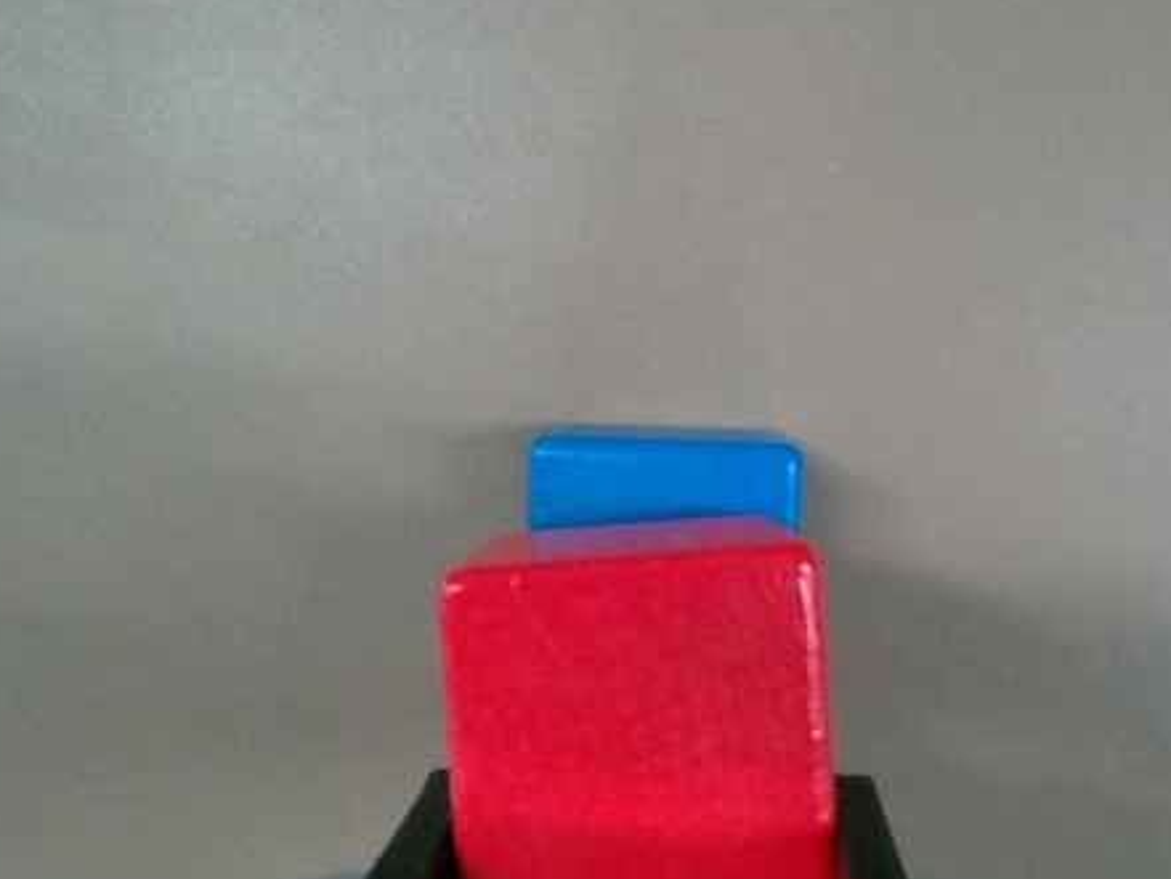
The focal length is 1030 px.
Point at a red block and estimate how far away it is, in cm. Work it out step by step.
Pixel: (635, 667)
Edge pixels: (450, 739), (826, 714)
Span in pixels = sqrt((826 - 450)^2 + (739 - 714)^2) = 377 px
Real span ≈ 4.8 cm
Depth = focal length * real span / span in pixels = 1030 * 4.8 / 377 = 13.1 cm
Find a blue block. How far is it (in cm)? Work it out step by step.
Pixel: (590, 474)
Edge pixels: (529, 479), (800, 479)
Span in pixels = 800 - 529 = 271 px
Real span ≈ 4.8 cm
Depth = focal length * real span / span in pixels = 1030 * 4.8 / 271 = 18.2 cm
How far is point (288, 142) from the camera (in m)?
0.224
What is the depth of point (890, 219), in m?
0.228
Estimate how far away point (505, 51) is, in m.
0.223
